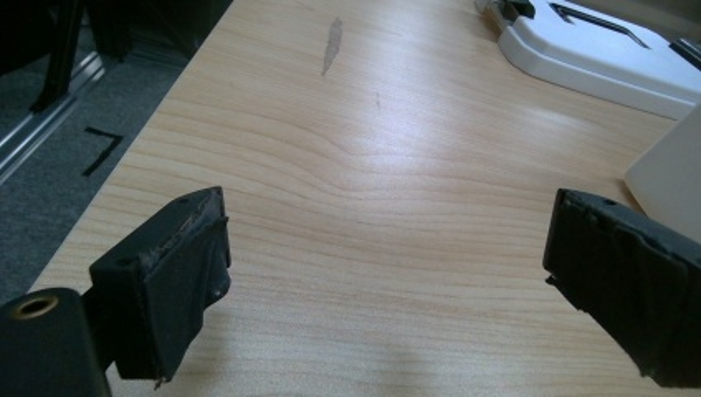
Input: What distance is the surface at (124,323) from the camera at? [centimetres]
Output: 6 centimetres.
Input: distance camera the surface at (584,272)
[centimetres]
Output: 8 centimetres.
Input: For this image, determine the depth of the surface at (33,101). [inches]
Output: 38 inches.
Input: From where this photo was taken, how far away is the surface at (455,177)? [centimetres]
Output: 19 centimetres.
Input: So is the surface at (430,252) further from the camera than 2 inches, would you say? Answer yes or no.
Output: Yes.
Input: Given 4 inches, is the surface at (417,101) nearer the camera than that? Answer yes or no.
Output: No.
